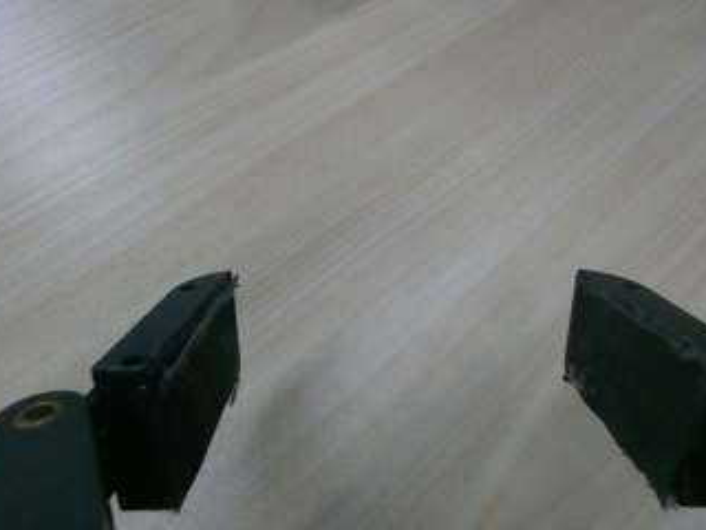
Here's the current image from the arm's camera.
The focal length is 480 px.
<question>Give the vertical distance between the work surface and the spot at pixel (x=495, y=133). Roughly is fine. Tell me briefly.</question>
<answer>Its height is 0.00 metres.</answer>
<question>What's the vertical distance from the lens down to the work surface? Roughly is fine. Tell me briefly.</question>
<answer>It's 0.12 metres up.</answer>
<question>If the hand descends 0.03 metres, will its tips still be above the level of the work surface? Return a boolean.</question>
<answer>false</answer>
